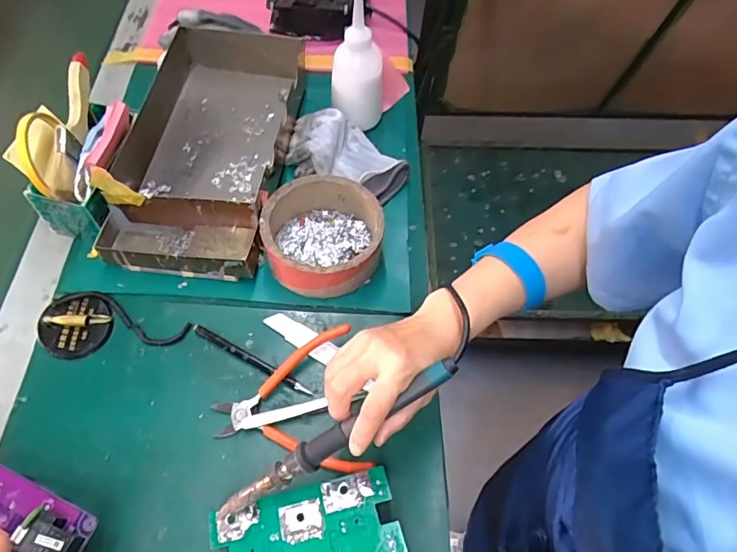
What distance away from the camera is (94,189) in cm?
46.3

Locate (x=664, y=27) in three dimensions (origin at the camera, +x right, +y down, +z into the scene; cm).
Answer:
(56.9, -48.2, 99.8)

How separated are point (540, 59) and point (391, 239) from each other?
82.7 cm

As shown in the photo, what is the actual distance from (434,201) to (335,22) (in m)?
0.635

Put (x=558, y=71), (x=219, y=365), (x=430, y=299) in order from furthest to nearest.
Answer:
1. (x=558, y=71)
2. (x=219, y=365)
3. (x=430, y=299)

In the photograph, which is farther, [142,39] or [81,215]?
[142,39]

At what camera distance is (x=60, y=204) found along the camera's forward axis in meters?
0.459

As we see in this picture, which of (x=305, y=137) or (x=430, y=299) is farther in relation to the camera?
(x=305, y=137)

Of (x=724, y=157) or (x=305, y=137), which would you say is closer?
(x=724, y=157)

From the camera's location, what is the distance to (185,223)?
0.501 m

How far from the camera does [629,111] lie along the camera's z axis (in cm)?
133.9

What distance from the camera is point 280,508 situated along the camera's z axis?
36.0cm

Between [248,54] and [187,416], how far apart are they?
46.3 centimetres

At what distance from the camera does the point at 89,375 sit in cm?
43.6

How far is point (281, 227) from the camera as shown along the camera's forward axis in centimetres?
53.9

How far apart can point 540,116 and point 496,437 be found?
33.55 inches

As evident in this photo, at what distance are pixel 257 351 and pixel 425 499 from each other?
8.04 inches

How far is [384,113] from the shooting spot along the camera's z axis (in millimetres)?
641

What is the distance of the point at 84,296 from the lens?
1.529 feet

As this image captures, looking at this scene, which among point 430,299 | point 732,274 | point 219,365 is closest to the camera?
point 732,274

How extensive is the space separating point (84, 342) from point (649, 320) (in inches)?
18.42

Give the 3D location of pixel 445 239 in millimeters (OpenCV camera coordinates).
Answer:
(192, -92, 1243)

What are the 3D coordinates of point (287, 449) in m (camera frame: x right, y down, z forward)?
(-0.073, 0.154, 0.418)
